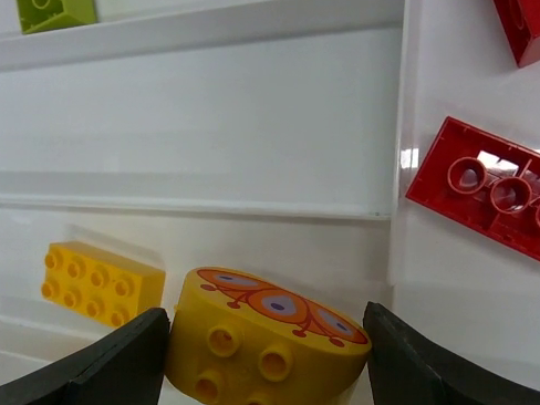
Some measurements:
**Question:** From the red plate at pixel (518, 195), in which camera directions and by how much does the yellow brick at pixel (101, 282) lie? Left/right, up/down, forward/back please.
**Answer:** 17.1 centimeters to the left, 3.4 centimeters down, 6.6 centimeters forward

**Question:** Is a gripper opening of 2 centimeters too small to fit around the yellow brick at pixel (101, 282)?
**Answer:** yes

